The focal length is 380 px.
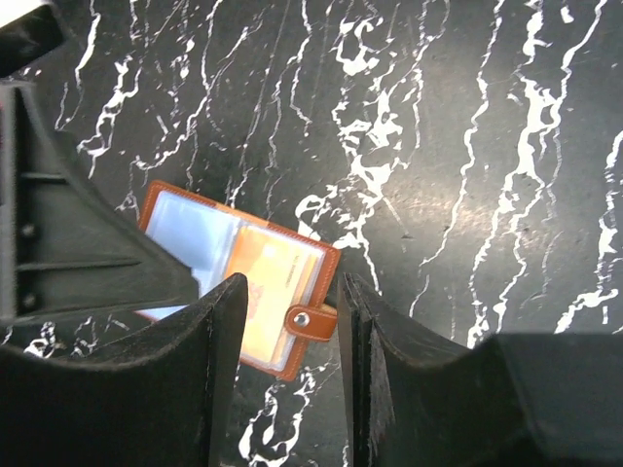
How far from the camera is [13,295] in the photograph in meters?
0.151

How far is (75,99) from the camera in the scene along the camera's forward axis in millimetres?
321

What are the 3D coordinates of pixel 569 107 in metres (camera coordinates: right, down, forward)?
(0.171, -0.086, 0.251)

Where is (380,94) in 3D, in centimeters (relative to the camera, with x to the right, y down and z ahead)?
(4.9, -10.2, 27.4)

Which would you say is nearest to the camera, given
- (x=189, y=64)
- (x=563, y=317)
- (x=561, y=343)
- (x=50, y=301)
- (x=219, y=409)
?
(x=561, y=343)

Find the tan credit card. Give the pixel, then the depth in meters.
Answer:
[283, 293], 0.273 meters

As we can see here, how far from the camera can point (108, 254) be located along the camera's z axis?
17.8cm

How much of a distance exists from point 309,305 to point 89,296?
0.141 meters

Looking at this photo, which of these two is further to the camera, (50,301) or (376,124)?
(376,124)

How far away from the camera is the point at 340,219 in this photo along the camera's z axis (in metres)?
0.277

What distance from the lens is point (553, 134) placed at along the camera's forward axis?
0.252 metres

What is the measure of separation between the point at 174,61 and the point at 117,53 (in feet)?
0.178

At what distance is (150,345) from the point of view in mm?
76

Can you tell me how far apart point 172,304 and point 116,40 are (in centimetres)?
25.0

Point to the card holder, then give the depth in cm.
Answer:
[225, 244], 28.3 cm

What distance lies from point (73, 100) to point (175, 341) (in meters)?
0.329

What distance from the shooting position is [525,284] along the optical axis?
25.3 centimetres

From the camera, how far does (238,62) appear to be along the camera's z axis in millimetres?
295

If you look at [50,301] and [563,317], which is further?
[563,317]
